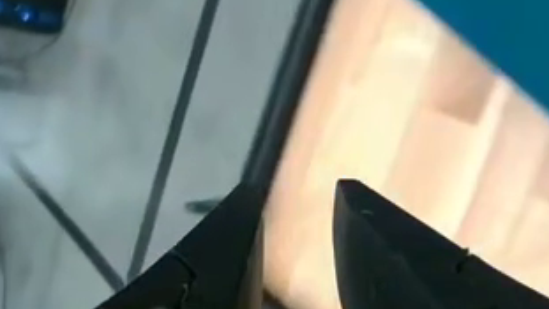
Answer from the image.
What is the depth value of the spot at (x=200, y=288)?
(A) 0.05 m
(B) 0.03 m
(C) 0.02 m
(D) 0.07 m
D

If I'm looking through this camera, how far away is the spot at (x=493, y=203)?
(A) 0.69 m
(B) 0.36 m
B

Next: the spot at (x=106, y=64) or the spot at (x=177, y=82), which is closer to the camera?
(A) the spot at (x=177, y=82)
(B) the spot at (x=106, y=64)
A

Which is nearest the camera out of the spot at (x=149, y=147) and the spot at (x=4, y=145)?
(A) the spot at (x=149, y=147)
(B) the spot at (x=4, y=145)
A

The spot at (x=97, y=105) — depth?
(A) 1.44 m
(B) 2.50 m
B

